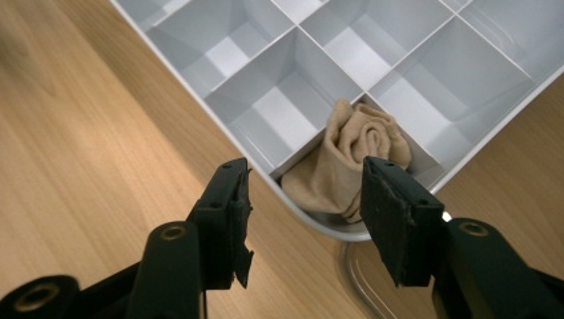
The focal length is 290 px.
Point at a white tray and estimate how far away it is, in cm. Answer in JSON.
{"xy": [448, 61], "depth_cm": 20.9}
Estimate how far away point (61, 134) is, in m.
0.235
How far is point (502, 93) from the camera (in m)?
0.190
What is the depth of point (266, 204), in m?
0.218
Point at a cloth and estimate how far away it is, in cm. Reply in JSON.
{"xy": [322, 182], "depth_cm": 17.1}
